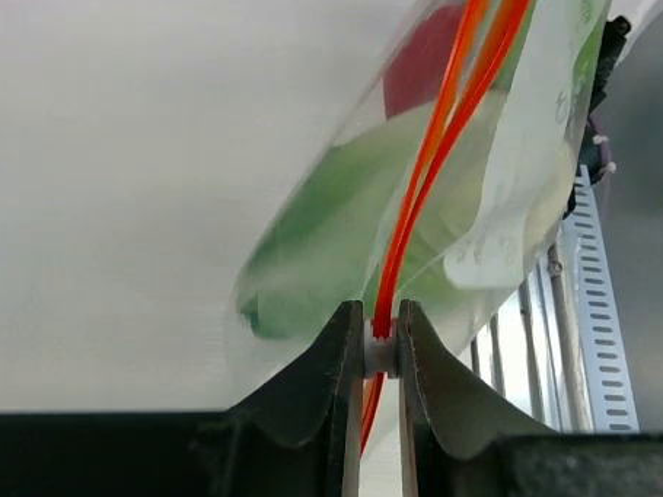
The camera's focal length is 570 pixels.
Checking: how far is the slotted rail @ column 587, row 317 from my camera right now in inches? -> 18 in
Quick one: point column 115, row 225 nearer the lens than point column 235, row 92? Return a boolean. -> true
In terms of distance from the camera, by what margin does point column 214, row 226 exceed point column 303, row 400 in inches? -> 13 in
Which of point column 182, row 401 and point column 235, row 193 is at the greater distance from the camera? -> point column 235, row 193
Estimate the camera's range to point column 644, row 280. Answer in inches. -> 19 in
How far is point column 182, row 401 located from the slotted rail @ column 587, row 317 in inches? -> 12 in
